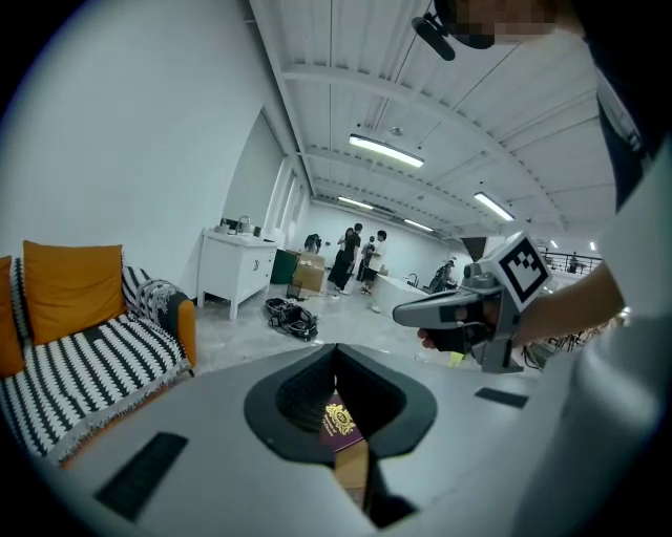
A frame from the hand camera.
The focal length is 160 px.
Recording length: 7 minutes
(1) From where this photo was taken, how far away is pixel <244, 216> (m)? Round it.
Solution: 1.7 m
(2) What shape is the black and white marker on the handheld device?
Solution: The marker is square.
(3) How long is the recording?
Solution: The recording is 7 minutes long.
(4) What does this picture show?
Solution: It shows a fisheye view past dark gripper jaws into a white room with a sofa, a white cabinet, and people standing in the background.
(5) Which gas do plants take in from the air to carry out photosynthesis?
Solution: Plants take in carbon dioxide for photosynthesis.
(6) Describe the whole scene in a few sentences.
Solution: A wide, bright room with white walls and a white ribbed ceiling is seen through a fisheye lens. On the left is a sofa with orange cushions and a black and white patterned throw, and several people stand near boxes in the background. On the right, someone's hand holds a grey device with a black and white square marker on it.
